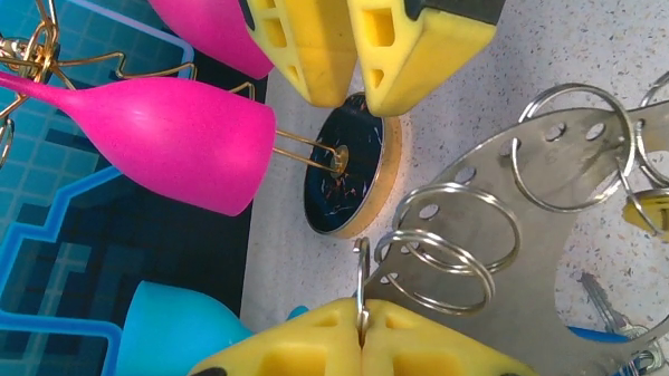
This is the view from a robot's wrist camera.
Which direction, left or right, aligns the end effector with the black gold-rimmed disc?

Left.

